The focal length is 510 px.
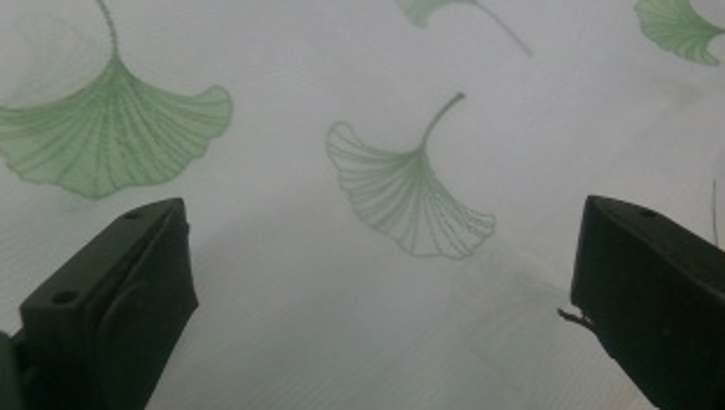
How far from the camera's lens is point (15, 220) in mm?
106

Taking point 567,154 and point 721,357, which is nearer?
point 721,357

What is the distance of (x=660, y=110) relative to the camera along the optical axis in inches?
8.01

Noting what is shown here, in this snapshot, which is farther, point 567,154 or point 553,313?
point 567,154

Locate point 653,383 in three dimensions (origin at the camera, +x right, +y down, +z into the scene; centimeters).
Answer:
(4.5, 2.7, 8.0)

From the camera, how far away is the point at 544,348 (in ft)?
0.485

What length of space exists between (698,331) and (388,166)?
9.1cm

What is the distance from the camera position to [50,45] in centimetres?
12.1

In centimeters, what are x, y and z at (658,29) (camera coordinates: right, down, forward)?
(12.7, -7.6, 22.1)

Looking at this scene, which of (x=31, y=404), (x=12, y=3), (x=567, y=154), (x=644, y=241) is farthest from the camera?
(x=567, y=154)

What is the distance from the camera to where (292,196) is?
5.25 inches

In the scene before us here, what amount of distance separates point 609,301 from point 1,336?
0.092 meters

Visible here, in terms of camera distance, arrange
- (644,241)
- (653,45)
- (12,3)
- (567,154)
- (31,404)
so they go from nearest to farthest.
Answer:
(31,404) → (644,241) → (12,3) → (567,154) → (653,45)

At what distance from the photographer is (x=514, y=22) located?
0.626 feet

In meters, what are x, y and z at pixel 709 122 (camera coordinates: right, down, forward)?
(0.141, -0.034, 0.212)

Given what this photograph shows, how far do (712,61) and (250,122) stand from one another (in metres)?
0.210

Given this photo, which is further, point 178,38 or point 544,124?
point 544,124

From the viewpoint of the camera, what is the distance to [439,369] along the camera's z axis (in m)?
0.133

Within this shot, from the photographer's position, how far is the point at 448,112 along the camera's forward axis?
0.538 ft

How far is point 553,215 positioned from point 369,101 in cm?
6.9

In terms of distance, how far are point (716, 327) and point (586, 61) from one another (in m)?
0.153

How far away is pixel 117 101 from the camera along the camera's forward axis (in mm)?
123

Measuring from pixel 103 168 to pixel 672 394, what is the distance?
12.0 centimetres
